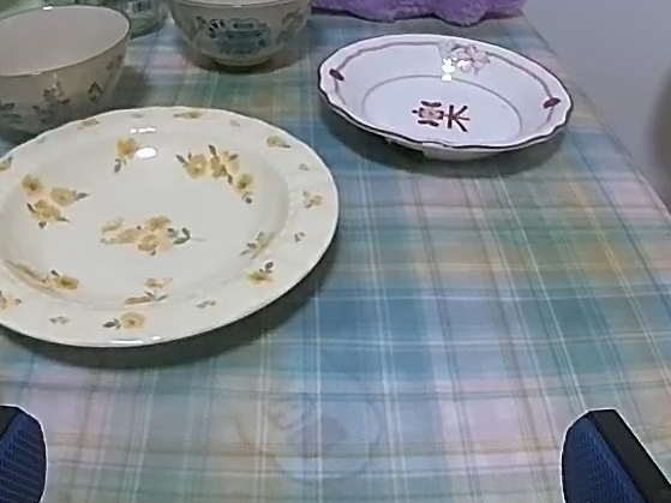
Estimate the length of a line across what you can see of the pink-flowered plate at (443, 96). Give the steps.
Physical size: about 17.2 cm
Edge pixels: (319, 83), (568, 111)
Size in the image = sqrt((568 - 319)^2 + (111 - 83)^2) = 251 px
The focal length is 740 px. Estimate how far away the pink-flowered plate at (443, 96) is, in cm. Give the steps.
Distance from the camera = focal length * physical size / size in the image = 740 * 17.2 / 251 = 50.7 cm
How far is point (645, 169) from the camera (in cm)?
90.2
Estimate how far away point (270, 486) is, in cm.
28.1
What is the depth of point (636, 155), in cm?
89.1
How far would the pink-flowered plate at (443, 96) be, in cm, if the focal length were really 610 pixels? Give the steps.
Distance from the camera = focal length * physical size / size in the image = 610 * 17.2 / 251 = 41.8 cm
